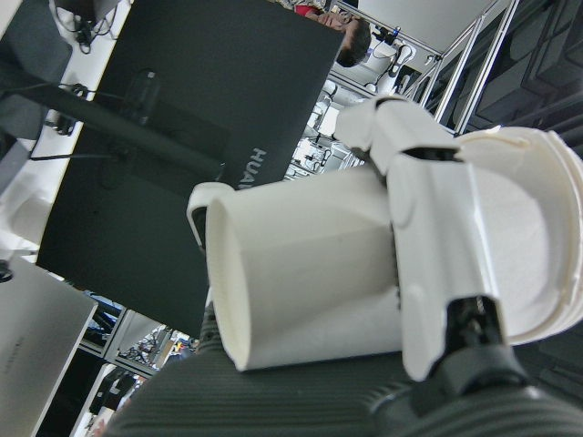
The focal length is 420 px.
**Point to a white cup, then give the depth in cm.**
x=300, y=272, 10 cm

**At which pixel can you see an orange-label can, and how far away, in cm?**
The camera can't see the orange-label can from here.

